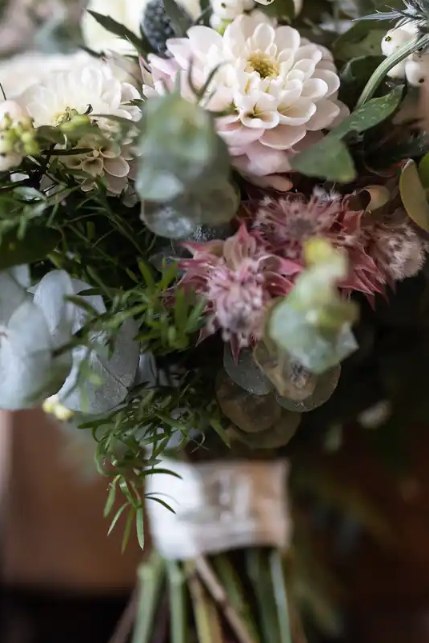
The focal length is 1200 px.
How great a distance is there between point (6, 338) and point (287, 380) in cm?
11

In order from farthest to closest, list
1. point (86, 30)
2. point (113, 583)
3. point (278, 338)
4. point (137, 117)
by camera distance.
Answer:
point (113, 583), point (86, 30), point (137, 117), point (278, 338)

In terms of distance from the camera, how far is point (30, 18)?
55 centimetres

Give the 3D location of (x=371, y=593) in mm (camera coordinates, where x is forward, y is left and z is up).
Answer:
(674, -87, -150)

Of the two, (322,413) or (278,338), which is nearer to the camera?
(278,338)

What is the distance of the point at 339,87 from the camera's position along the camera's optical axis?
43 centimetres

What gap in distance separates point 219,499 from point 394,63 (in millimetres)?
198

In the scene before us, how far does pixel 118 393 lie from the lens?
0.42 metres

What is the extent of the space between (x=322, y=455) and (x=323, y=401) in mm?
205

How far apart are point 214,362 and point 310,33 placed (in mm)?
137

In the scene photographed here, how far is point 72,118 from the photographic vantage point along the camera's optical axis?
15.7 inches

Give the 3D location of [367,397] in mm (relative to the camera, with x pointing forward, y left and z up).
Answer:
(529, -67, -33)

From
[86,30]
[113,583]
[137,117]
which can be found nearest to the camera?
[137,117]

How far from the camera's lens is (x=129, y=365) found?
16.3 inches

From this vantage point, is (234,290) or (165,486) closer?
(234,290)

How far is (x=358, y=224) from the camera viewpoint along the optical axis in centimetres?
41

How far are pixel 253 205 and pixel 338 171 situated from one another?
0.05 metres

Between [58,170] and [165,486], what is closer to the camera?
[58,170]

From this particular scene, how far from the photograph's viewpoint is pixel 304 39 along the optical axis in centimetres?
46

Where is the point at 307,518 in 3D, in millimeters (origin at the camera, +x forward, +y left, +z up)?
(640, -49, -104)

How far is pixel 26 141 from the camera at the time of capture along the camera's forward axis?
0.39 m

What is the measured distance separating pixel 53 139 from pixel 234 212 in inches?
2.6

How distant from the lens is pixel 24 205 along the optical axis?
41 cm
